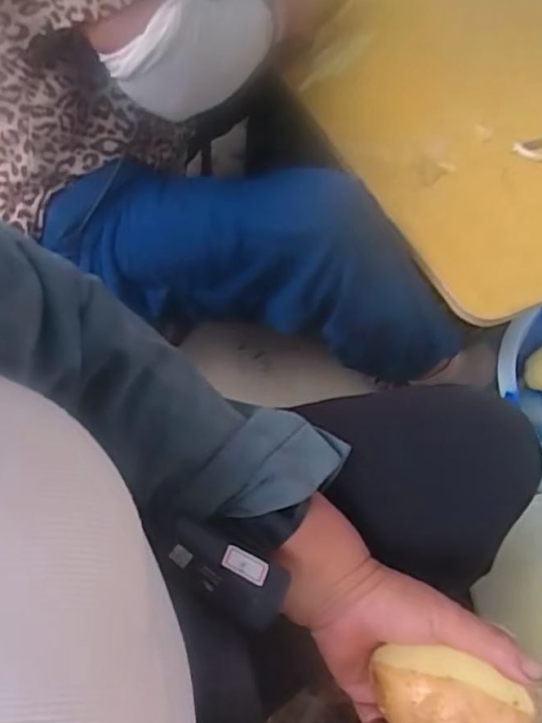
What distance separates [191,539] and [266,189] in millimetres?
380

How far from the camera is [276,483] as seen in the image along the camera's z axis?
318 mm

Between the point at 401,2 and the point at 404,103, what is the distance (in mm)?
112

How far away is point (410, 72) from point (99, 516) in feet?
2.721

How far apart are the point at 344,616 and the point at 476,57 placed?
756mm

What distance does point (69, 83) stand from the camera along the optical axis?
0.568m

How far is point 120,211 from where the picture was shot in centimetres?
62.7

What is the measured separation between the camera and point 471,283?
701 mm

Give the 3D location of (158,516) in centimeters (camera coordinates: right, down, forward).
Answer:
(-6.1, 8.5, 31.1)

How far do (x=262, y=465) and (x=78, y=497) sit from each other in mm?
135

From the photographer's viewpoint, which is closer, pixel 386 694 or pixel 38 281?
pixel 38 281

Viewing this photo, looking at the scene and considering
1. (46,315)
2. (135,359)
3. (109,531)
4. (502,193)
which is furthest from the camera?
(502,193)

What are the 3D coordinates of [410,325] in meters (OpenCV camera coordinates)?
(0.140, -0.029, 0.664)

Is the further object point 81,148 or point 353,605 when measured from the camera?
point 81,148

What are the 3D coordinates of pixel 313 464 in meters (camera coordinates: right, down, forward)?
(0.023, 0.063, 0.354)

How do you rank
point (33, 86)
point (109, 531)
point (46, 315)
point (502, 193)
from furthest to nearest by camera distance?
point (502, 193) > point (33, 86) > point (46, 315) > point (109, 531)

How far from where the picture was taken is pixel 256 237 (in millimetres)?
598

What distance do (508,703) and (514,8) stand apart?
0.856 m

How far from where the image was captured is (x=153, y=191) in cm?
61.1

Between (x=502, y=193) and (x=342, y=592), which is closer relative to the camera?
(x=342, y=592)

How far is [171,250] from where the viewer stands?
2.073ft

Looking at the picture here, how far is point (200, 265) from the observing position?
0.639 meters

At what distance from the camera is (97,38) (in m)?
0.493
